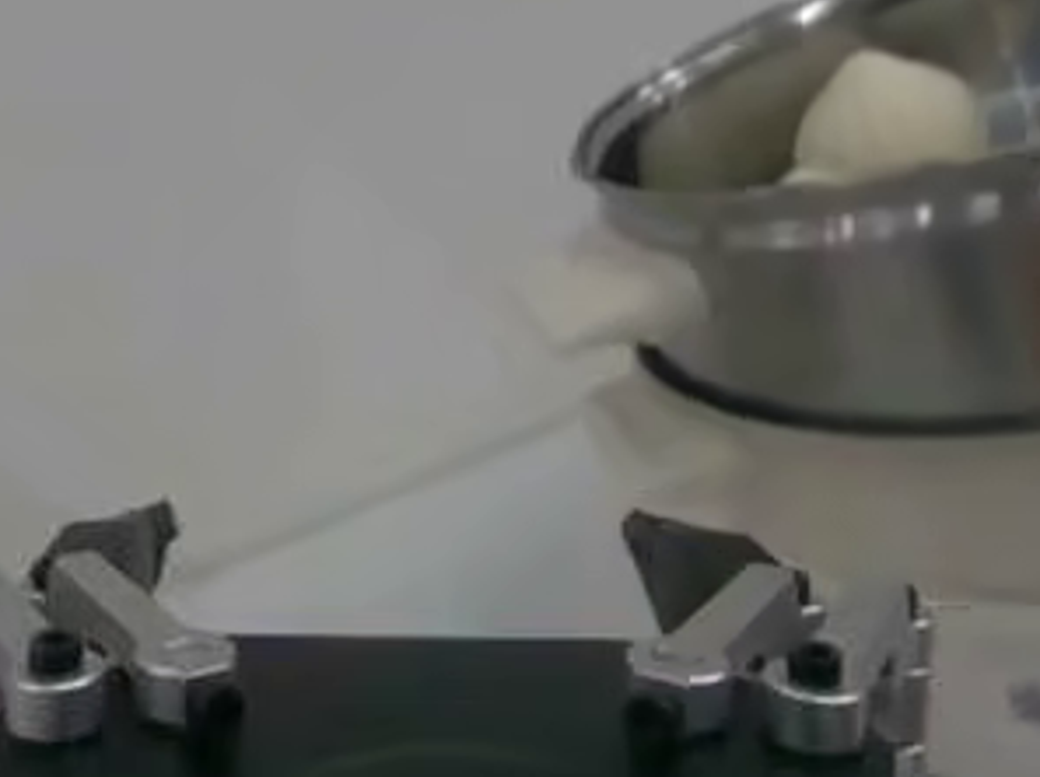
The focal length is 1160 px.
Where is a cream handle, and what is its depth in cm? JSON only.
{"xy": [607, 292], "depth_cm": 35.4}
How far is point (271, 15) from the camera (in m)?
0.64
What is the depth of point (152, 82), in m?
0.64
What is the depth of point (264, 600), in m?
0.65
